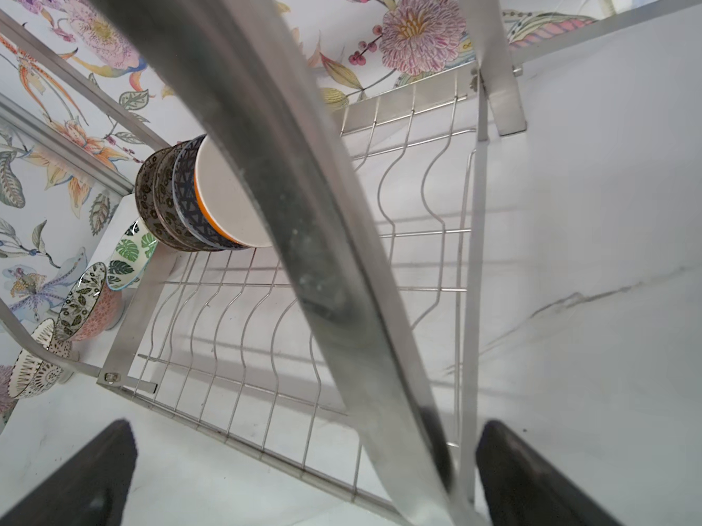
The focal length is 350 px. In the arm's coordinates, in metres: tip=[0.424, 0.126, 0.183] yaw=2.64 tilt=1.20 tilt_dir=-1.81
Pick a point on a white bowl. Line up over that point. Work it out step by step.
White bowl: at (226, 204)
Where the gripper would land: (468, 493)
Offset right in the image: about -0.120 m
Offset up in the image: about 0.191 m
Image right, in the arm's axes = (cos(yaw), sin(yaw)) = (cos(2.64), sin(2.64)) = (-0.877, 0.481)
Image up, in the arm's axes = (-sin(yaw), cos(yaw)) = (-0.481, -0.877)
Move = offset right * image right + offset up * image up = -0.120 * (-0.877, 0.481) + 0.191 * (-0.481, -0.877) = (0.013, -0.225) m
New position = tip + move = (0.424, 0.126) + (0.013, -0.225) = (0.437, -0.099) m
Distance to move = sqrt(0.013^2 + (-0.225)^2) = 0.225 m
Lined up before moving (within 0.02 m)? 0.225 >= 0.02, so no
